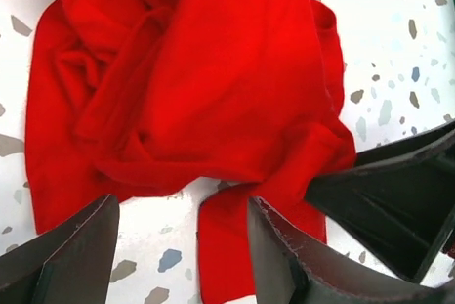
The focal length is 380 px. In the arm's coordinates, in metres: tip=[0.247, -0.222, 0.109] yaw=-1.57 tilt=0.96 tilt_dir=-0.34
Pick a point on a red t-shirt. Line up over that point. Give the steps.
Red t-shirt: pixel (196, 50)
Going straight down, the gripper lands at: (139, 192)
Offset right in the picture ≈ 0.020 m
Offset up in the picture ≈ 0.071 m
Picture right, in the arm's axes = (cos(yaw), sin(yaw)) = (cos(-1.57), sin(-1.57)) = (0.001, -1.000)
Picture up, in the arm's axes = (-sin(yaw), cos(yaw)) = (1.000, 0.001)
Move = offset right × picture right + offset up × picture up = 0.020 × (0.001, -1.000) + 0.071 × (1.000, 0.001) = (0.071, -0.020) m
Goal = tip + move = (0.247, -0.222) + (0.071, -0.020) = (0.318, -0.242) m
Distance to move = √(0.071² + (-0.020)²) = 0.074 m
Lined up before moving (within 0.02 m)? 0.074 ≥ 0.02, so no
